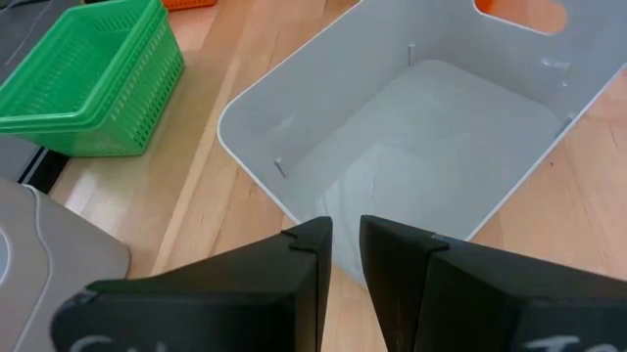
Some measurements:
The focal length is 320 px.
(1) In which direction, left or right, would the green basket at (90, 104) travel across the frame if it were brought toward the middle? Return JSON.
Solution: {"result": "right"}
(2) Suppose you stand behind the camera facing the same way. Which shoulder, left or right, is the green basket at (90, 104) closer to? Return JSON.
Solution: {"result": "left"}
